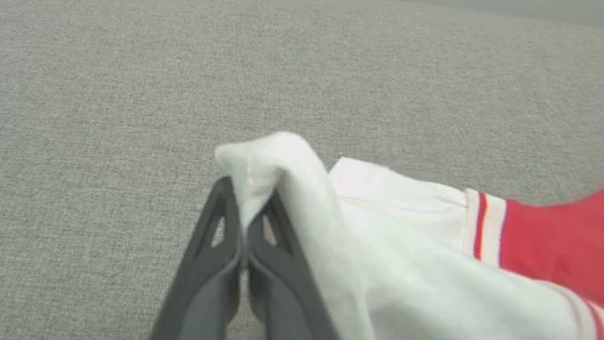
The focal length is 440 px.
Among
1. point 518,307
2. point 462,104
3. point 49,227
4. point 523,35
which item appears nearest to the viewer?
point 518,307

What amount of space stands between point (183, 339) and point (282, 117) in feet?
0.656

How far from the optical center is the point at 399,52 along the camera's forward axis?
33.5 centimetres

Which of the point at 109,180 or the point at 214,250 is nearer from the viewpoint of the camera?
the point at 214,250

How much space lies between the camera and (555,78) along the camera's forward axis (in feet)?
1.140

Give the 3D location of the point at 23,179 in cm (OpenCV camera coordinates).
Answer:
(-13.1, 0.5, 19.0)

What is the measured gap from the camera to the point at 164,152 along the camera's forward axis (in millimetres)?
219

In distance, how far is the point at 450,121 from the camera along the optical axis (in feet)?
0.917

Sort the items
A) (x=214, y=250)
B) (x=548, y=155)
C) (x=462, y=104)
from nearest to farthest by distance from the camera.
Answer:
1. (x=214, y=250)
2. (x=548, y=155)
3. (x=462, y=104)

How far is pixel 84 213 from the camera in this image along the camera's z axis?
0.185m

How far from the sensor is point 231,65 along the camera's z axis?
0.933ft

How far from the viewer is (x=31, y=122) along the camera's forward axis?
216 millimetres

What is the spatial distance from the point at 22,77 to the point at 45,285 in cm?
14.7

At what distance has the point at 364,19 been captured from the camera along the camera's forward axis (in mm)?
380

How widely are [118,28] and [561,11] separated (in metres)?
0.644

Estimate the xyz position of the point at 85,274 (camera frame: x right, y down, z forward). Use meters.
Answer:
(-0.087, 0.043, 0.167)

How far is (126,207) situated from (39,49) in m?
0.153

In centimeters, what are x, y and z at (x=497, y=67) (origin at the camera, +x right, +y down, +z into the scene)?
(14.1, -7.6, 34.5)

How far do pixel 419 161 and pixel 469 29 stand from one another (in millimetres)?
207

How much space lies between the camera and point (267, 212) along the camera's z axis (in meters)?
0.089

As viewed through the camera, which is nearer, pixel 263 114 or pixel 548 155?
pixel 263 114

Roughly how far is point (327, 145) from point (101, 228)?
125mm

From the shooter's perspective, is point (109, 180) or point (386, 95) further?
point (386, 95)
